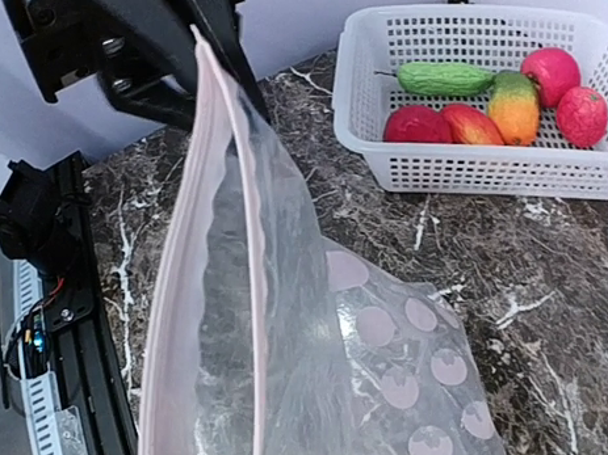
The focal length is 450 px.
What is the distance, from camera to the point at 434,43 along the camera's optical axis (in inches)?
21.16

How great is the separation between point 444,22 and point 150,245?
1.491 ft

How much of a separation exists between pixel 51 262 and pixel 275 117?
1.114 feet

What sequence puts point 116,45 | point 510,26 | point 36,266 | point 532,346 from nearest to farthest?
point 116,45 → point 532,346 → point 36,266 → point 510,26

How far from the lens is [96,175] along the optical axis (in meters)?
0.597

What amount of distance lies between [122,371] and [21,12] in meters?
0.370

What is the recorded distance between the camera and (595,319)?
1.175ft

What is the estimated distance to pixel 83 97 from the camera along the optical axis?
0.592 metres

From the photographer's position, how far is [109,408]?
38.6 cm

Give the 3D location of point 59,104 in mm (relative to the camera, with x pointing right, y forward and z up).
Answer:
(-353, 577, 188)

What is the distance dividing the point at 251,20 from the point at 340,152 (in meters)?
0.275

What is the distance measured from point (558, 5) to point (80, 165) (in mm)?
764

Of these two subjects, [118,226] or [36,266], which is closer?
[36,266]

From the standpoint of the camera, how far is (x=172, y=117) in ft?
0.521

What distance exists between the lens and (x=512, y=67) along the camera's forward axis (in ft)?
1.736

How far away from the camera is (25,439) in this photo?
375 mm

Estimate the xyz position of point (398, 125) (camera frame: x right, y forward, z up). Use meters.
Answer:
(0.095, 0.436, 0.102)

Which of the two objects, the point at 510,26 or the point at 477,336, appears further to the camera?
the point at 510,26

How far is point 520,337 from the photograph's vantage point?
36.5 centimetres

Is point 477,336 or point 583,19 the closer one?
point 477,336

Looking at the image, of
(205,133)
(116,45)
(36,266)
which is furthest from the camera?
(36,266)

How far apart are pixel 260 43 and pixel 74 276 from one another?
0.444m

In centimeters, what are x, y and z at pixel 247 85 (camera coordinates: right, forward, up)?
(-1.7, 13.6, 4.5)
